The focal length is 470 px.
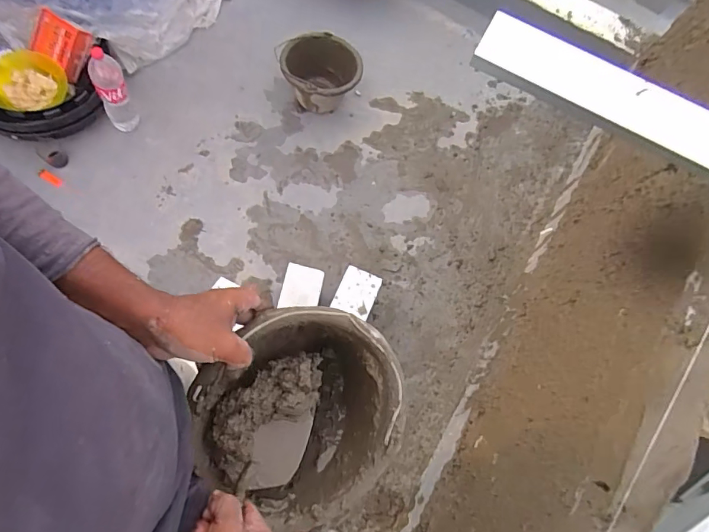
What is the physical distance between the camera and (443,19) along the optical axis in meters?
1.730

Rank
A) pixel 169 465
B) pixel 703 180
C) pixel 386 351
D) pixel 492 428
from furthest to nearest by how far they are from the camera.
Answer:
pixel 492 428 → pixel 703 180 → pixel 386 351 → pixel 169 465

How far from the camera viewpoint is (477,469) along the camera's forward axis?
1014 millimetres

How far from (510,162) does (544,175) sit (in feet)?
0.388

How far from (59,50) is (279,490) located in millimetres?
1477

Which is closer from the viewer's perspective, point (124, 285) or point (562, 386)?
point (124, 285)

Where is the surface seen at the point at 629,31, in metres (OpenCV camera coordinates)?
(0.928, -0.792, 1.620)

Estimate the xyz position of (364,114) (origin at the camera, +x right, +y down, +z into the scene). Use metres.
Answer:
(0.033, -0.521, 1.614)

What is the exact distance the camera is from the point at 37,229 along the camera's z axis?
37.0cm

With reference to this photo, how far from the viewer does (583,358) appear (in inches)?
35.07

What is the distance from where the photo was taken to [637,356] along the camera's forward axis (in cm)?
74.3

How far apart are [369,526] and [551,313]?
693 millimetres

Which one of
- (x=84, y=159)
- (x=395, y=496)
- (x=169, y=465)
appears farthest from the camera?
(x=84, y=159)

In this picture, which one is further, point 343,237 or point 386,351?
point 343,237

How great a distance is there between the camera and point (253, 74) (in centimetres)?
159.5

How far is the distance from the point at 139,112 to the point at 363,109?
731mm

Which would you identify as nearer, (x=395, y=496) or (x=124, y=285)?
(x=124, y=285)

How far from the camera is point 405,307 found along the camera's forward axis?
4.580ft

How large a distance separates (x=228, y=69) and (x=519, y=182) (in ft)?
3.461

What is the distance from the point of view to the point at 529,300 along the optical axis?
1284 millimetres

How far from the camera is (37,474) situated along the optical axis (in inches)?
9.19

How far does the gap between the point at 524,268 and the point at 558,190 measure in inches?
12.66

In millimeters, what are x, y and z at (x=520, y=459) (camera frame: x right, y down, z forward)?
(306, 357, 886)
